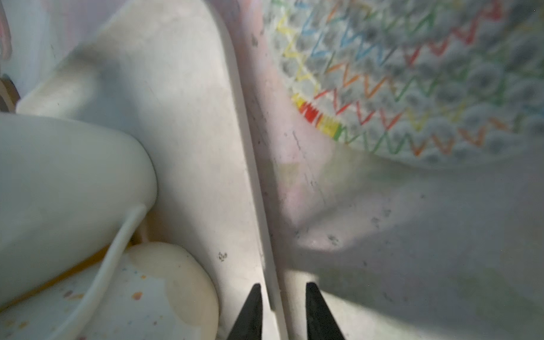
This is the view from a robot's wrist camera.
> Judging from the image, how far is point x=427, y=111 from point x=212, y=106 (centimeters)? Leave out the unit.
8.8
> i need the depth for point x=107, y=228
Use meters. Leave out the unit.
0.106
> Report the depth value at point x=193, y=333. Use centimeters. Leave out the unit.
10.6
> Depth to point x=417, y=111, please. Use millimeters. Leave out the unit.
64
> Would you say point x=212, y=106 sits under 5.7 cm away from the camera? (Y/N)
N
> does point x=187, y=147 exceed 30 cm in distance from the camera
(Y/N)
N
